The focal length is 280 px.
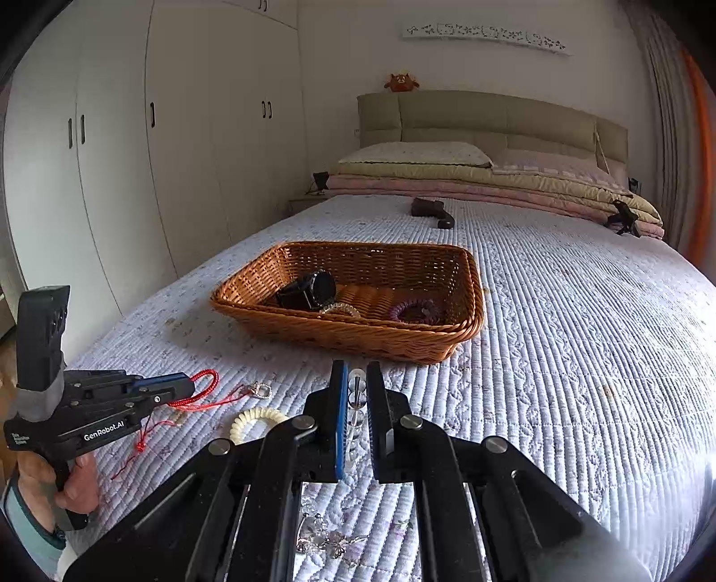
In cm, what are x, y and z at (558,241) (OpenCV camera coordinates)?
(53.2, -14.8, 57.8)

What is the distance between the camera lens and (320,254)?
404mm

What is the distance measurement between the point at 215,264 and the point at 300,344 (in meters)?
0.377

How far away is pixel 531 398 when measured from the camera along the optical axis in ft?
0.666

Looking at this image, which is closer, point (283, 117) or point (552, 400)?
point (552, 400)

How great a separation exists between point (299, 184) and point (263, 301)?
1815 millimetres

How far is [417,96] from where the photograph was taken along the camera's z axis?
1.363m

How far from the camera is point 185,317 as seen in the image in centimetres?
36.3

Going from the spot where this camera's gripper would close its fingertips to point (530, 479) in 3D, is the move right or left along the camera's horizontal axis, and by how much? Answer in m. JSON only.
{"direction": "right", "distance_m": 0.044}

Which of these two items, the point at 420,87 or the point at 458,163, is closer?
the point at 458,163

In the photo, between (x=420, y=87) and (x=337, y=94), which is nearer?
(x=420, y=87)

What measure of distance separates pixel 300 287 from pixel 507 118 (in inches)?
67.01

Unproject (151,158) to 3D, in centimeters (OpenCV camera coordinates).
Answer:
(-91.5, -61.9, 85.0)

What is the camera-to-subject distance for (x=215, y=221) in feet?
4.263

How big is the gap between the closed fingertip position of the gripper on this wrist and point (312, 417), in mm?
50

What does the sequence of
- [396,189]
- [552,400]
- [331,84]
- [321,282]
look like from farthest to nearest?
[331,84] → [396,189] → [321,282] → [552,400]

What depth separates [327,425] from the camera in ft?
0.262

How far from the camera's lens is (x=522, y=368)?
0.236m

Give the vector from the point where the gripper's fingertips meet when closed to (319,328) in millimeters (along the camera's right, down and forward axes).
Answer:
(-33, -10, 104)

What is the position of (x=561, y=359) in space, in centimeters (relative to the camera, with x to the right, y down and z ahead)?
(22.4, 6.8, 23.6)

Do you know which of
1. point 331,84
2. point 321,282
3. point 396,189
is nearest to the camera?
point 321,282

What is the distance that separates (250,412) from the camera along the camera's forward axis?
8.26 inches

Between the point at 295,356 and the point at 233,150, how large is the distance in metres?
1.501

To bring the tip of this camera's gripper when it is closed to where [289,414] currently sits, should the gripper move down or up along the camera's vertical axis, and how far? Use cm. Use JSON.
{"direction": "down", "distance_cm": 6.5}

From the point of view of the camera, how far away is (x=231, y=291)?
1.029 feet

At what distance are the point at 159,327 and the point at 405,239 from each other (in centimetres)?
51.5

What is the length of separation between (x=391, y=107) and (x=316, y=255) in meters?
1.572
